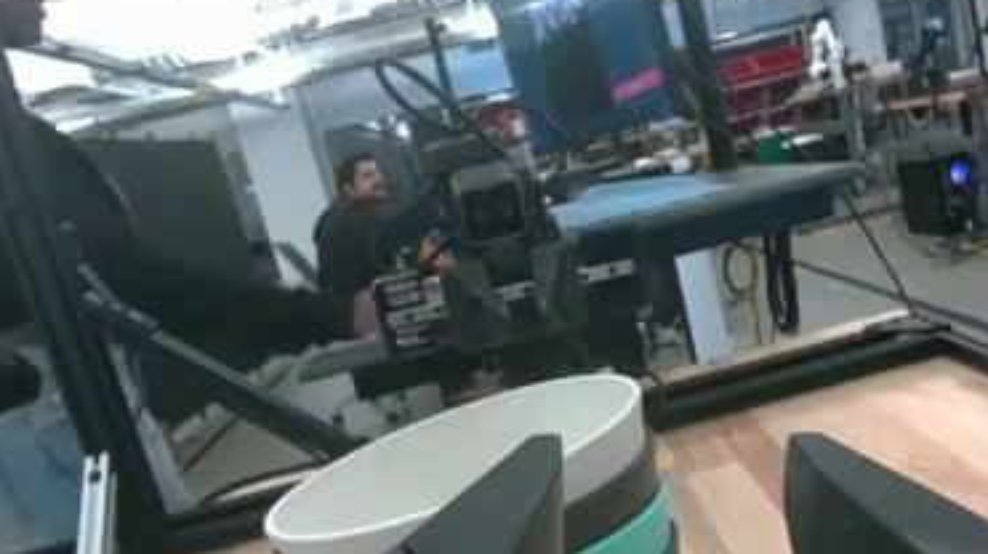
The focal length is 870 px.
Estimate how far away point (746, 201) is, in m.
1.135
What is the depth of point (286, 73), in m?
4.923
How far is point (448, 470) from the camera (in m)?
0.393
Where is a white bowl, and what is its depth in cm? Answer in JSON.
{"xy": [371, 496], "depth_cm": 37.1}
